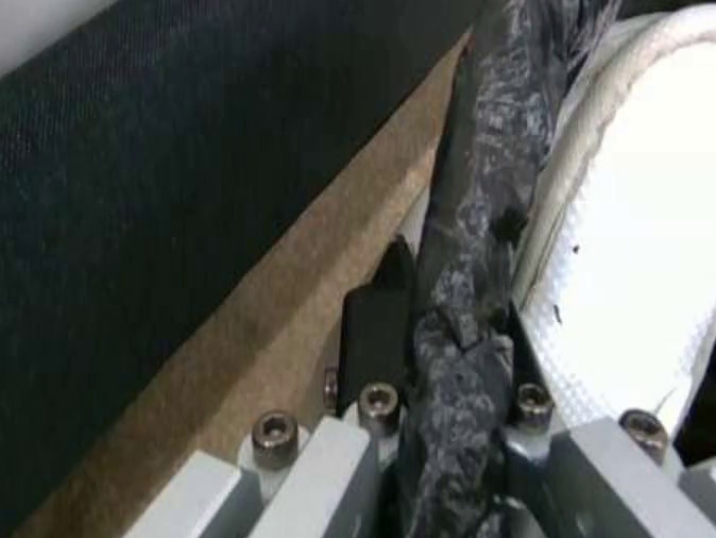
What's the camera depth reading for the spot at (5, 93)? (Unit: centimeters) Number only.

12.3

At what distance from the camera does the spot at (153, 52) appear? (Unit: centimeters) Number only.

14.3

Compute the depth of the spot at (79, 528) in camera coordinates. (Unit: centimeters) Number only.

35.3

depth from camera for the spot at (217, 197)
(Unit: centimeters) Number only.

19.7

